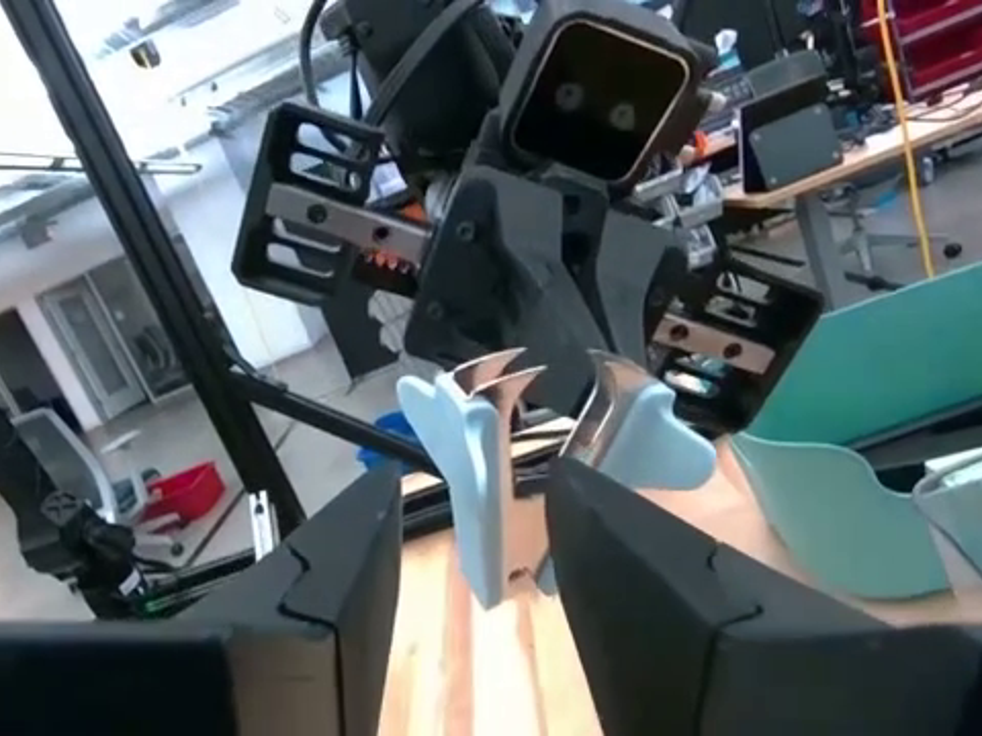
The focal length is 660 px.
### Give the horizontal offset in the image from the fingertips to the remover at [481, 481].
0.1 inches to the right.

### How far does the TCP still need to travel forward to reach the level of the remover at [481, 481]?
Around 0.3 inches.

